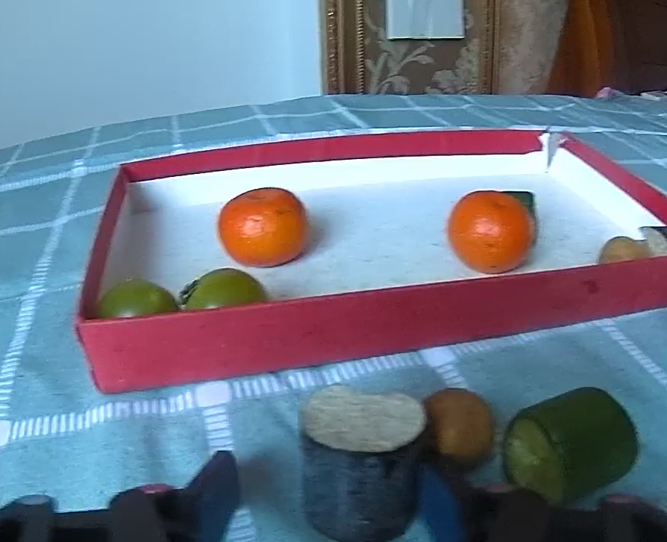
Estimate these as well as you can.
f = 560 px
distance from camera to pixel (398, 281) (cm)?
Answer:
26.9 cm.
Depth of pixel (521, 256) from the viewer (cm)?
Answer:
26.9 cm.
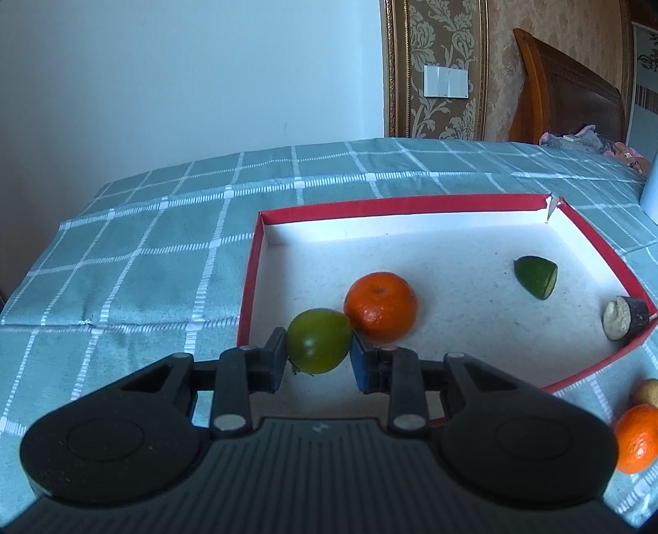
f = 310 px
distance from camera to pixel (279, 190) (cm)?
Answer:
37.3 cm.
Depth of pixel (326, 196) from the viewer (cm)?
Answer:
35.3 cm.
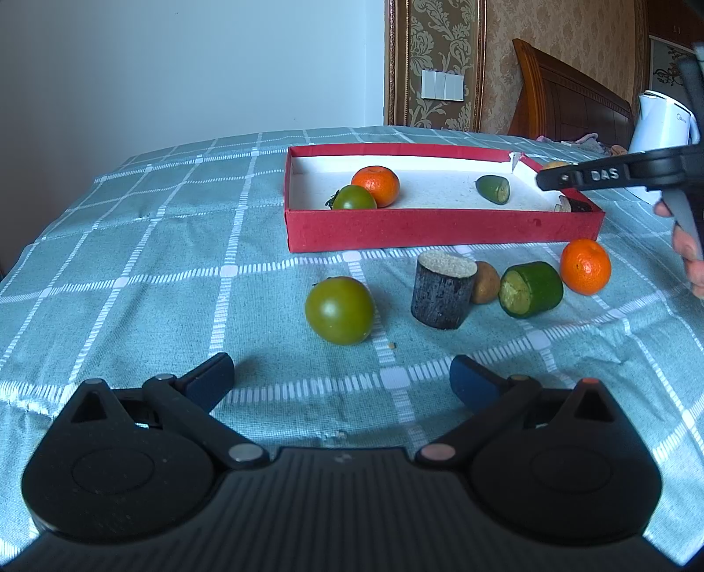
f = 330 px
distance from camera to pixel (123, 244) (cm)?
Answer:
25.6 cm.
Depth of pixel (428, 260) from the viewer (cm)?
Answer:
17.9 cm.
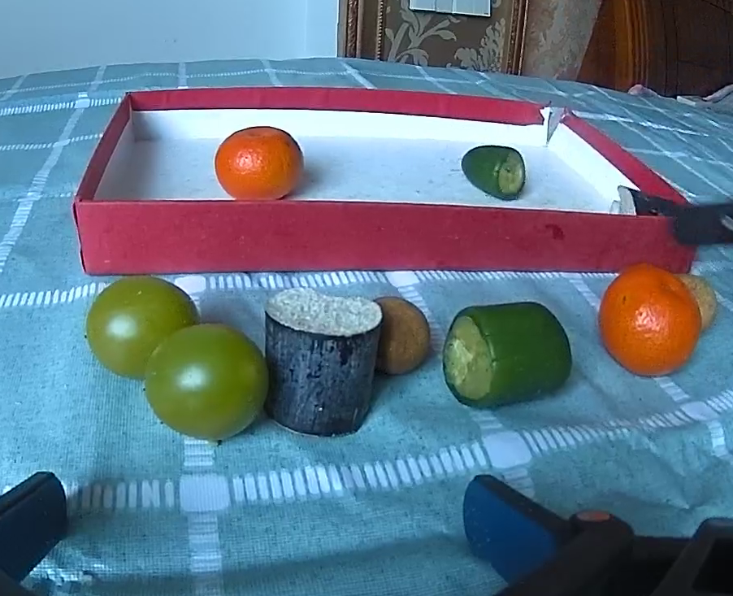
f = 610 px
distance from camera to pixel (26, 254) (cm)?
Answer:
24.8 cm.
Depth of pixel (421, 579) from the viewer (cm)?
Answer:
13.8 cm.
